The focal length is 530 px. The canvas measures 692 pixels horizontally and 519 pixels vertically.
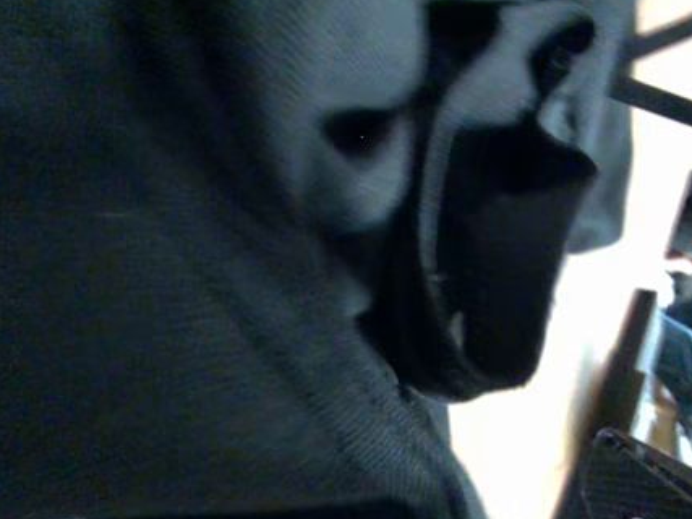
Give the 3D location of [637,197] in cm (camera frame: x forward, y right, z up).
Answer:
(47.5, 26.1, 5.6)

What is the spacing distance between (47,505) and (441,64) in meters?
0.111

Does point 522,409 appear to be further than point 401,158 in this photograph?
Yes

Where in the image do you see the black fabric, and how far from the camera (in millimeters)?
[59, 224], 76 millimeters

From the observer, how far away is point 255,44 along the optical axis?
0.266ft

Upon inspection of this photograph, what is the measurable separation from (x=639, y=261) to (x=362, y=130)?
499 millimetres

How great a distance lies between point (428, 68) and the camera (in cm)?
11.7

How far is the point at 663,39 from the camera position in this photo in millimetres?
224

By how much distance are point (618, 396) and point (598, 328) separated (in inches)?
2.51

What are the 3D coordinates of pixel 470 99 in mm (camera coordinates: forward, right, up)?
(125, 29, 37)

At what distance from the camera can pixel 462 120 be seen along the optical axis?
12.6cm

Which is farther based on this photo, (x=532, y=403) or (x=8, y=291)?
(x=532, y=403)

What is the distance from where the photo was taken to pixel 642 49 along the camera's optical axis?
0.229 m

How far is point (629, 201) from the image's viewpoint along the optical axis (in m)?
0.450

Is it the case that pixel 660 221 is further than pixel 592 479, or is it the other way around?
pixel 660 221

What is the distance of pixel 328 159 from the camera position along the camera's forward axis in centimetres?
9.8

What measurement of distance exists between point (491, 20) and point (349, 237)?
0.073 m

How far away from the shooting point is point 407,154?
110 mm
